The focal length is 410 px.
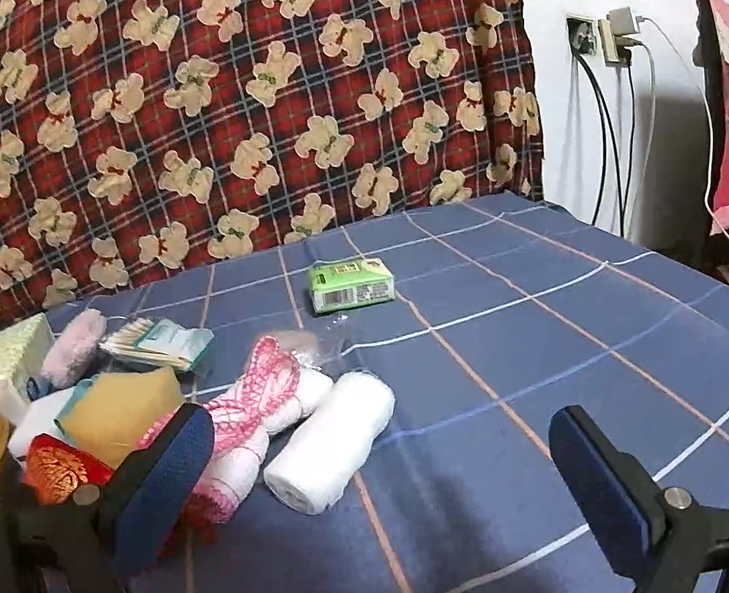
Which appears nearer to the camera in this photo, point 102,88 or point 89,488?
point 89,488

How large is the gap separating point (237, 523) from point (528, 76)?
63.6 cm

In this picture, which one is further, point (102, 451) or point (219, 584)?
point (102, 451)

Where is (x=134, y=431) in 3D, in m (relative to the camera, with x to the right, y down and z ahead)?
(-0.119, 0.070, 0.180)

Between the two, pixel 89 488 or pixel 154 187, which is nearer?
pixel 89 488

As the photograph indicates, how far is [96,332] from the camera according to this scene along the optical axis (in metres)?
0.292

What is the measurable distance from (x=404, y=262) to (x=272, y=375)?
0.819 ft

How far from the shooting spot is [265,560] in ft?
0.485

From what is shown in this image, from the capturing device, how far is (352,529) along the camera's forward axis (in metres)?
0.160

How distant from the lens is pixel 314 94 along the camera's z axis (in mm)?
477

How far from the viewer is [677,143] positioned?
2.179 feet

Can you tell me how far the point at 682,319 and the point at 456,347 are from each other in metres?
0.177

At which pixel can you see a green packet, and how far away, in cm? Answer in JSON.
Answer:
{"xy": [352, 285], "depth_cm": 33.4}

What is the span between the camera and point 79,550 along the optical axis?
47 mm

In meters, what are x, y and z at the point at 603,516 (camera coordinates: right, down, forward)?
(0.052, 0.048, 0.069)

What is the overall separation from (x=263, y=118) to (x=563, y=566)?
52.7 centimetres

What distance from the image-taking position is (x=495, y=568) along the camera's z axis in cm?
12.9

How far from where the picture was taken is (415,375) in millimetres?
253
